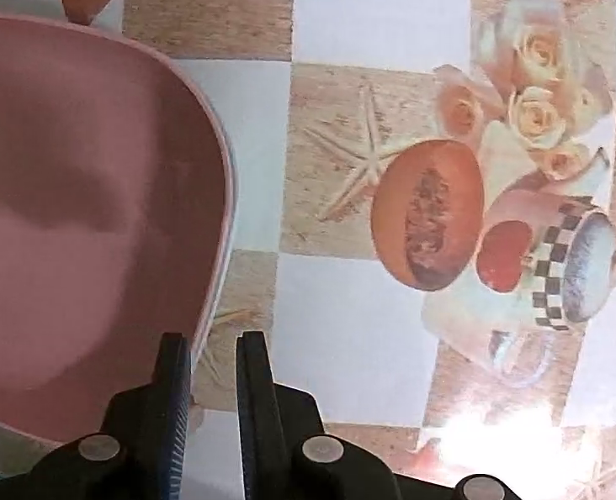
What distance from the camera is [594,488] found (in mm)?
199

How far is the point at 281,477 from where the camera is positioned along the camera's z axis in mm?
76

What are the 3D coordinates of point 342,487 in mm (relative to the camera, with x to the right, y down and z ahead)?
(6, 35, 71)

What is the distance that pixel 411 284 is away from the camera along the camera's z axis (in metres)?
0.180

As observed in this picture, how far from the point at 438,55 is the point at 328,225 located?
2.73 inches

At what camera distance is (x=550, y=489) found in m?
0.199

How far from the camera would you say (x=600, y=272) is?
0.586ft

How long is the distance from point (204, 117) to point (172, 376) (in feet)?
0.249

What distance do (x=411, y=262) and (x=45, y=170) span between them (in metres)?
0.130

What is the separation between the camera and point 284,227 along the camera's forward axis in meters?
0.176

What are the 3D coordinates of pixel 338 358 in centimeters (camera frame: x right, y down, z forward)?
(1.2, 3.9, 18.7)

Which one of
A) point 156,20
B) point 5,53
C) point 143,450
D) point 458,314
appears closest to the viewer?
point 143,450

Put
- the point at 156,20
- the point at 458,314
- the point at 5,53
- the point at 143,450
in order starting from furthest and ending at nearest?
the point at 458,314 → the point at 156,20 → the point at 5,53 → the point at 143,450

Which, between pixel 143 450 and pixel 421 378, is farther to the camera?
pixel 421 378

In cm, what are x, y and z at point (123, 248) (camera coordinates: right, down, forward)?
(-6.1, 0.0, 16.5)

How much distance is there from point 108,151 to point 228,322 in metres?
0.073

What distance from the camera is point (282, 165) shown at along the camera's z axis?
0.564ft

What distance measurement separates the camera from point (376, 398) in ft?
0.622

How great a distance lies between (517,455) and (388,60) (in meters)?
0.164

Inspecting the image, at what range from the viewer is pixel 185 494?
201 millimetres

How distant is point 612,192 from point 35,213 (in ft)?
0.691

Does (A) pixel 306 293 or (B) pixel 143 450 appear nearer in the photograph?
(B) pixel 143 450

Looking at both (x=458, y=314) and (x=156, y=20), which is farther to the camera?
(x=458, y=314)
